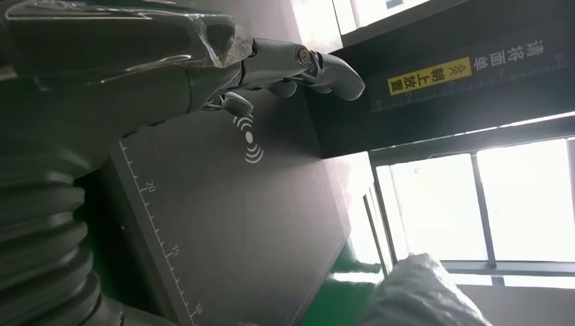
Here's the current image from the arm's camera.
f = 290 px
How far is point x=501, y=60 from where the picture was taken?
13 inches.

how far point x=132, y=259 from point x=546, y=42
18 inches.

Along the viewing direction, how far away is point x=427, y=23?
14 inches.

